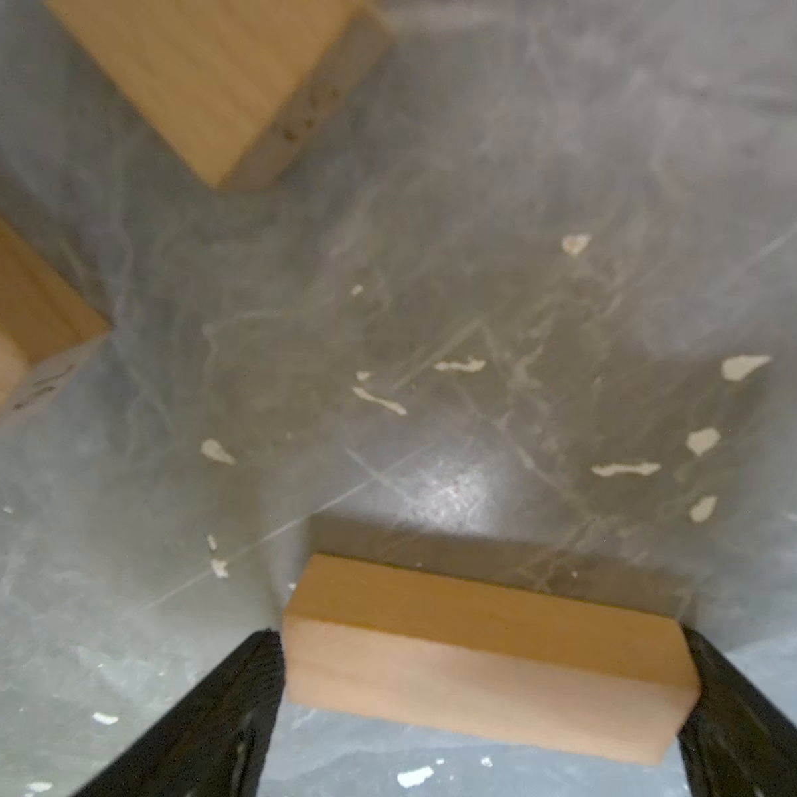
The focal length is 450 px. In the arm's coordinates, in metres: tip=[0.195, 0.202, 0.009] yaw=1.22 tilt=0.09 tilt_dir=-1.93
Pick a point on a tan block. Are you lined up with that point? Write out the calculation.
Tan block: pixel (487, 662)
Going straight down, the gripper lands at: (467, 656)
Gap right in the picture ≈ 0.005 m
Gap up in the picture ≈ 0.016 m
Picture right, in the arm's axes = (cos(yaw), sin(yaw)) = (cos(1.22), sin(1.22)) = (0.344, 0.939)
Picture up, in the arm's axes = (-sin(yaw), cos(yaw)) = (-0.939, 0.344)
Move = gap right · picture right + gap up · picture up = 0.005 · (0.344, 0.939) + 0.016 · (-0.939, 0.344) = (-0.013, 0.010) m
New position = tip + move = (0.195, 0.202) + (-0.013, 0.010) = (0.182, 0.212) m
Distance to move = √((-0.013)² + 0.010²) = 0.016 m
Lined up (within 0.02 m)? 0.016 < 0.02, so yes
